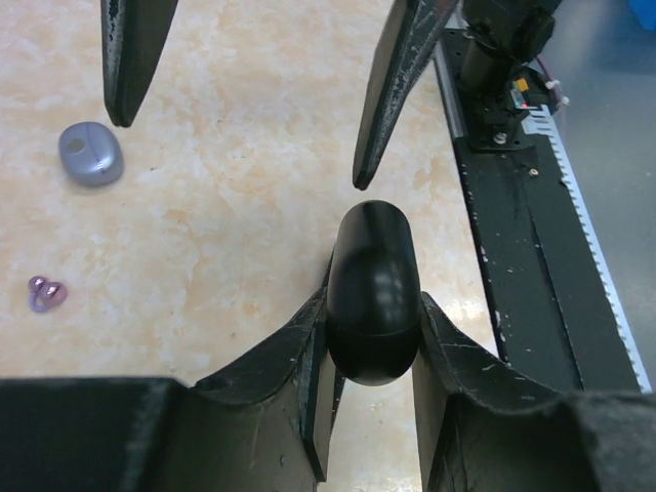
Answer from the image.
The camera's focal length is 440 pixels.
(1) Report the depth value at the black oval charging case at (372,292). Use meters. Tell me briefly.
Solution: Close to 0.105 m.
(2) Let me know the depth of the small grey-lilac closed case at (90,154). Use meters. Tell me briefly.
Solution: Its depth is about 0.405 m.
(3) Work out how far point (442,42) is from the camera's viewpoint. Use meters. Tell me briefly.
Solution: The camera is 0.546 m from point (442,42).
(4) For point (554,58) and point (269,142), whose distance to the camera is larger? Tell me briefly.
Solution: Point (554,58) lies farther out.
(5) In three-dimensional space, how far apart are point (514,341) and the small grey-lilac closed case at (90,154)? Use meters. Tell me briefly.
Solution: Somewhere around 0.404 m.
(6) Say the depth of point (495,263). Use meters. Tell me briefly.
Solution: Approximately 0.409 m.
